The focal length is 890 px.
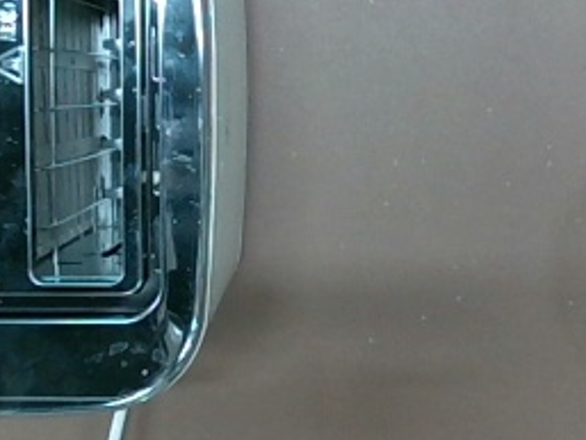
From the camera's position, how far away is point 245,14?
0.52 metres

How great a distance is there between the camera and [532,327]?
0.55m

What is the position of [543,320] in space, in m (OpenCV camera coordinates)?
(0.156, 0.062, 0.545)

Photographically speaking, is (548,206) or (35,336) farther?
(548,206)

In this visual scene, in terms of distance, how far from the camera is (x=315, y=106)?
0.53m

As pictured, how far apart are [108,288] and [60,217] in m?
0.04

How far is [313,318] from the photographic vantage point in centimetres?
54.9

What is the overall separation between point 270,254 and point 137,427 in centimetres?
13.4

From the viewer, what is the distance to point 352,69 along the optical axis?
526mm

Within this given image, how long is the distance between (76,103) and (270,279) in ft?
0.66

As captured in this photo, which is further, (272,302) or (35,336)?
(272,302)

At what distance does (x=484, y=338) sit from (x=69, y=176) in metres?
0.29

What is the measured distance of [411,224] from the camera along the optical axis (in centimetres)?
53.9

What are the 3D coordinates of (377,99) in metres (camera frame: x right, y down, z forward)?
(0.051, -0.073, 0.528)

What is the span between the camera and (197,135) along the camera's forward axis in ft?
1.15

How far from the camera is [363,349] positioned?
551 mm

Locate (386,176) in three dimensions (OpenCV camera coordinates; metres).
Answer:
(0.057, -0.027, 0.535)

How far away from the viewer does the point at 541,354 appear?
54.9cm

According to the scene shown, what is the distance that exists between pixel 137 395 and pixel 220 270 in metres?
0.07

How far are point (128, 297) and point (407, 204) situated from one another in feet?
0.74
